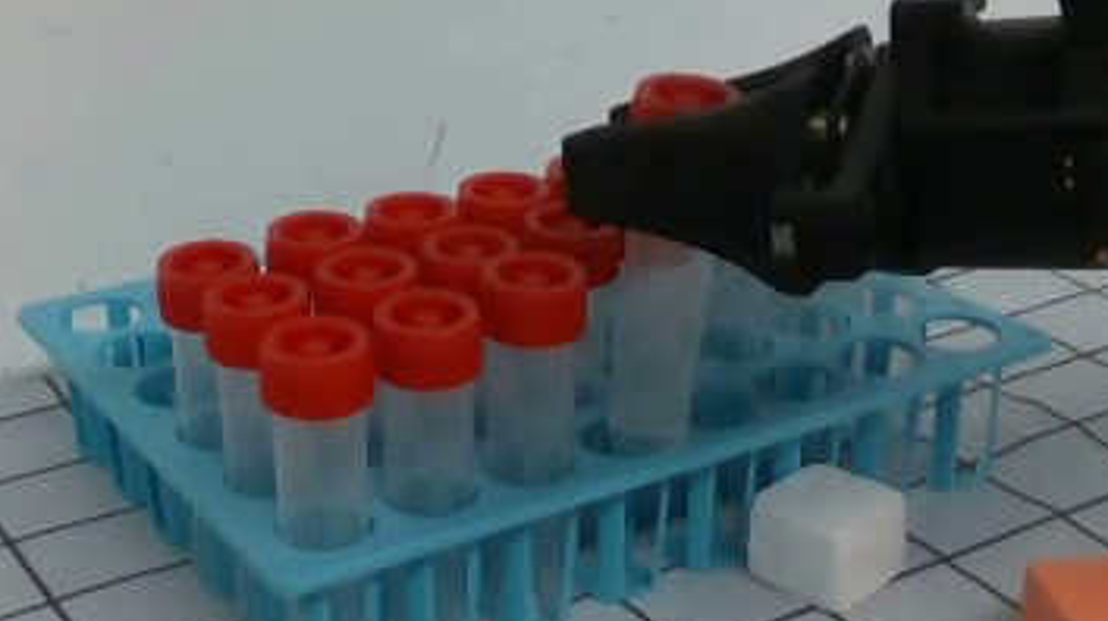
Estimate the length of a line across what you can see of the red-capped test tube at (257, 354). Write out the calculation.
Actual size: about 6.2 cm
Edges: (257, 274), (257, 493)
Size in pixels = 493 - 274 = 219 px
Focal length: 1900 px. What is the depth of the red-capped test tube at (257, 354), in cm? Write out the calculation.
Distance from the camera = focal length * actual size / size in pixels = 1900 * 6.2 / 219 = 53.8 cm
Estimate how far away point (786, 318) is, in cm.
63.2
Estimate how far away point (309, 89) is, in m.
0.763
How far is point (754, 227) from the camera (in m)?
0.474
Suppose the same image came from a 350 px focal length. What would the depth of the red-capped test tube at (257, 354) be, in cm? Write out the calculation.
Distance from the camera = focal length * actual size / size in pixels = 350 * 6.2 / 219 = 9.9 cm
